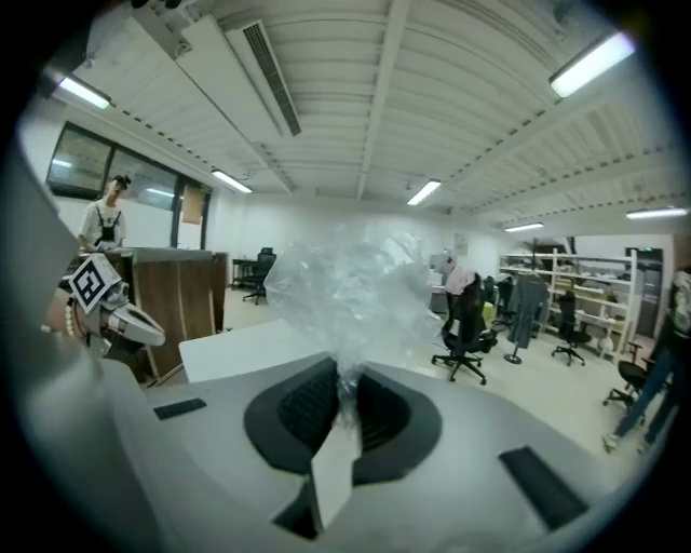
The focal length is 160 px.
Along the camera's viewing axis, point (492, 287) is 3.2 metres out.
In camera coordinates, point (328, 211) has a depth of 3.8 metres.
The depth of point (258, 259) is 3.5 metres.
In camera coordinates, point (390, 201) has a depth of 3.8 metres.
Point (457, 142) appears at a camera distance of 1.5 metres.
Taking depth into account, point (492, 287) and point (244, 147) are 6.0 metres apart.
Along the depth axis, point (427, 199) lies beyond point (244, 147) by 1.2 metres.
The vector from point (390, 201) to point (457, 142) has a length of 2.3 metres.
